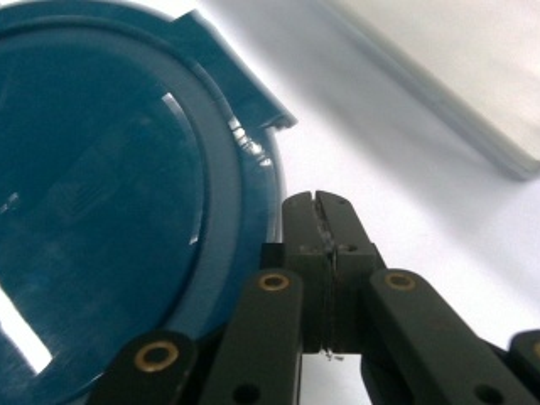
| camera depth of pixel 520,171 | 16.0 centimetres |
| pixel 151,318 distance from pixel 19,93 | 7.0 centimetres |
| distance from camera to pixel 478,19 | 17.4 centimetres |
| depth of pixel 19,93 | 10.0 centimetres |
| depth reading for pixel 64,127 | 10.0 centimetres |
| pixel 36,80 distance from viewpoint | 10.0 centimetres |
